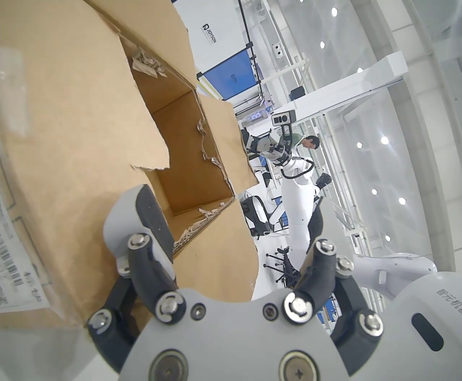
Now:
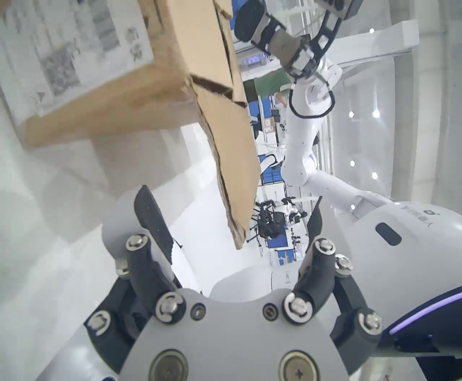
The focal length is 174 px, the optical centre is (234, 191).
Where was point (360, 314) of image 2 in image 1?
on the gripper
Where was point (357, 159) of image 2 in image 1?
[379, 186]
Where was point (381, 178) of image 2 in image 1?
[409, 203]
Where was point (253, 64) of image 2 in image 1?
[256, 119]
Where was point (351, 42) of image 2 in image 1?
[341, 84]
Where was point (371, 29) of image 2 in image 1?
[359, 69]
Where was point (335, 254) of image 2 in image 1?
on the gripper
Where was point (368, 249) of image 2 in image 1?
[406, 349]
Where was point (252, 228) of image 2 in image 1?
[278, 281]
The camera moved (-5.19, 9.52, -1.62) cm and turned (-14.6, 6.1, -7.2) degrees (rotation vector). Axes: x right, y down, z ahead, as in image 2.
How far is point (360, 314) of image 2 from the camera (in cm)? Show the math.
Same point in image 1: it moves with the camera, so can't triangulate
Depth ≈ 6.2 cm
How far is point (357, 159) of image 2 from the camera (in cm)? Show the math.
Same point in image 1: (379, 186)
Lens distortion: too large to triangulate
Depth ≈ 530.0 cm
